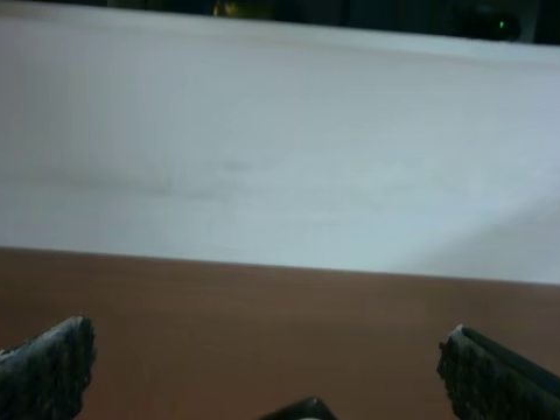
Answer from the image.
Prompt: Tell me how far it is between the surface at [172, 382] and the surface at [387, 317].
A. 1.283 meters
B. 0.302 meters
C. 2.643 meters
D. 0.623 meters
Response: B. 0.302 meters

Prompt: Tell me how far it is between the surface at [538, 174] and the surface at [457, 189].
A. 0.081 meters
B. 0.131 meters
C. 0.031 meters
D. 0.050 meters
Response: B. 0.131 meters

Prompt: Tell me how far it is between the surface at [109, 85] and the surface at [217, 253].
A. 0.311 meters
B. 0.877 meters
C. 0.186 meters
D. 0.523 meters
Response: A. 0.311 meters

